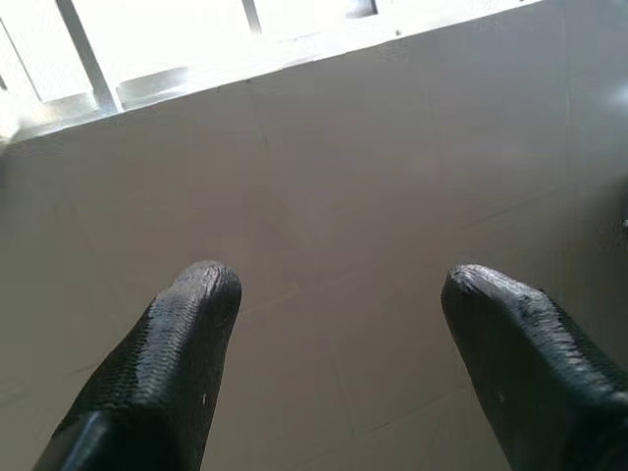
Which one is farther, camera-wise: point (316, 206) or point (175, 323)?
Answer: Point (316, 206)
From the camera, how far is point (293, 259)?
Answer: 0.437 m
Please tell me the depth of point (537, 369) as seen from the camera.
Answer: 0.065 m
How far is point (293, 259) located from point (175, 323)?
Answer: 0.367 m
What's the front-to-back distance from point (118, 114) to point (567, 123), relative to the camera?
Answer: 0.089 m
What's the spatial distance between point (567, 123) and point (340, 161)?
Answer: 0.270 m
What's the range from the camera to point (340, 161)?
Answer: 0.411 m
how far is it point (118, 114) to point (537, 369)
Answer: 0.390 m
